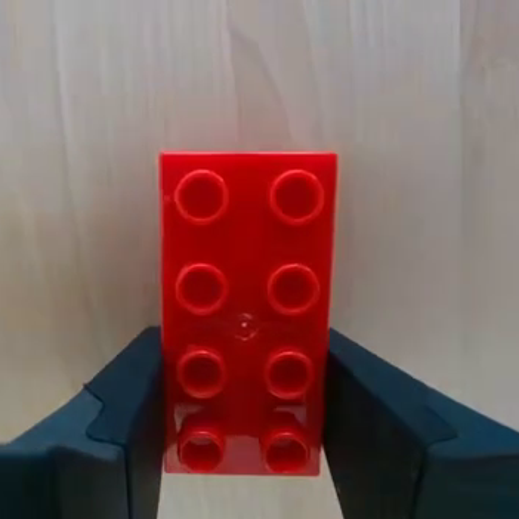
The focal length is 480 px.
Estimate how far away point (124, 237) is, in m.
0.11
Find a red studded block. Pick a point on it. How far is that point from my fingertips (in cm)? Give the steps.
Where the fingertips would meet: pixel (236, 354), depth ≈ 11.0 cm
Red studded block: pixel (249, 201), depth ≈ 8.3 cm
Forward = object depth − fingertip depth = 8.3 − 11.0 = -2.7 cm
Right of the fingertips ≈ 0.0 cm
Down from the fingertips ≈ -3.1 cm
Distance = √(forward² + right² + down²) = √((-2.7)² + 0.0² + (-3.1)²) = 4.1 cm
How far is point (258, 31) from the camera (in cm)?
10.1
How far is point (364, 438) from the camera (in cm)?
7.3
